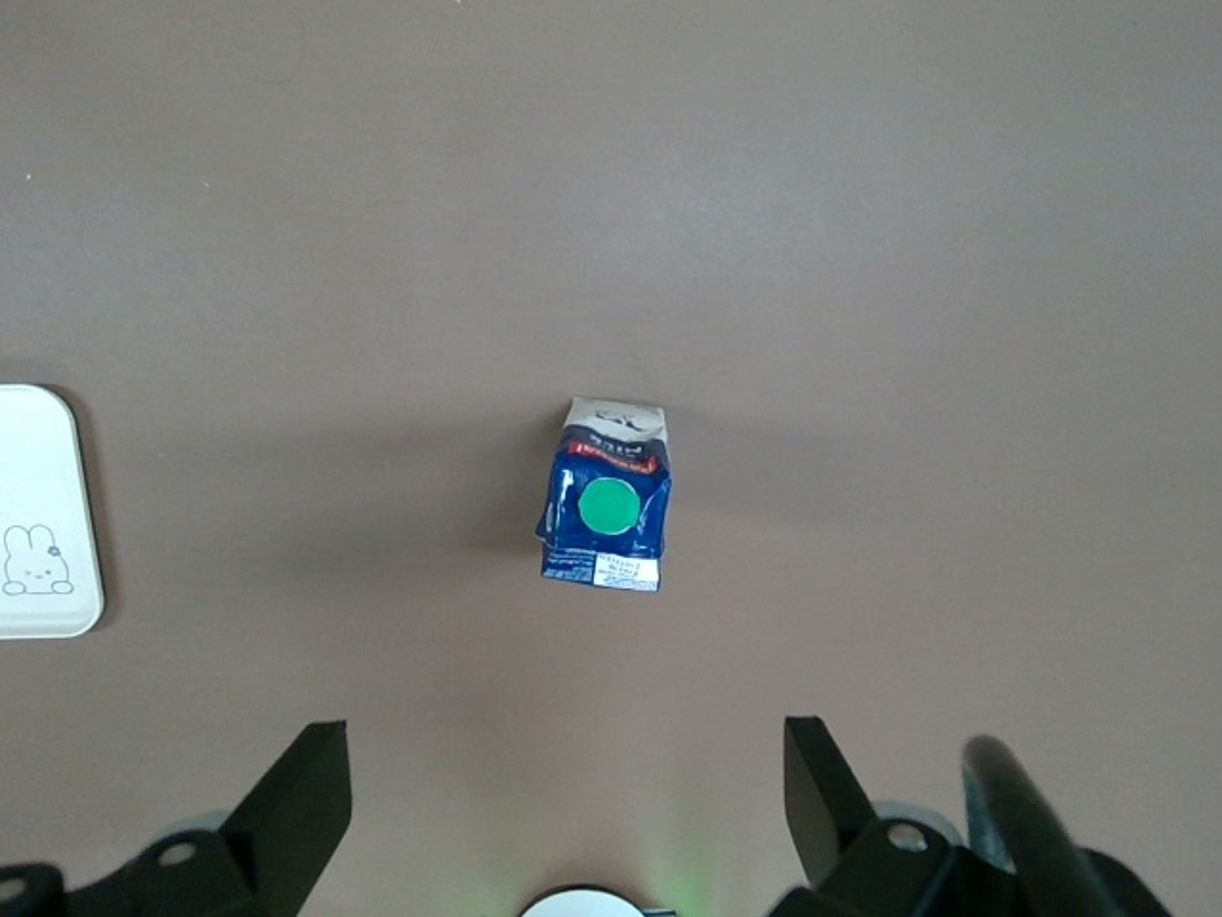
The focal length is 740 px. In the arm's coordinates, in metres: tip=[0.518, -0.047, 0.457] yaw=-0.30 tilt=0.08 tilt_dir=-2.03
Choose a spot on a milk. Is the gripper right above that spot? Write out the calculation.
Milk: pixel (606, 495)
Where the gripper would land: (597, 474)
Gap right in the image ~ 0.005 m
Gap up in the image ~ -0.011 m
Image right, in the arm's axes = (cos(yaw), sin(yaw)) = (cos(-0.30), sin(-0.30)) = (0.955, -0.296)
Image up, in the arm's axes = (-sin(yaw), cos(yaw)) = (0.296, 0.955)
Move = gap right * image right + gap up * image up = 0.005 * (0.955, -0.296) + (-0.011) * (0.296, 0.955) = (0.002, -0.012) m
Goal = tip + move = (0.518, -0.047) + (0.002, -0.012) = (0.520, -0.059) m
Distance to move = sqrt(0.002**2 + (-0.012)**2) = 0.012 m
Lined up (within 0.02 m)? 0.012 < 0.02, so yes
